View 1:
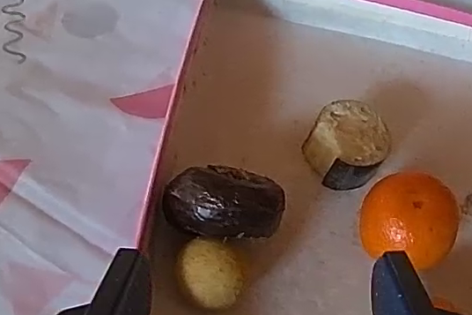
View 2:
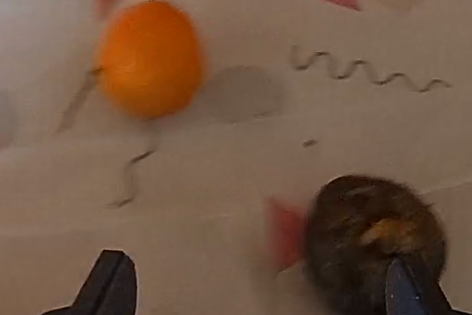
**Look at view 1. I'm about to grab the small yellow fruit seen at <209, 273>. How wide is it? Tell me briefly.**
I'd put it at 2.2 cm.

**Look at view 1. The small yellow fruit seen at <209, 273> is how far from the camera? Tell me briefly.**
I'd say 17.1 cm.

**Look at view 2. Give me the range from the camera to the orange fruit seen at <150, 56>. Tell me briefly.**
Maybe 17.5 cm.

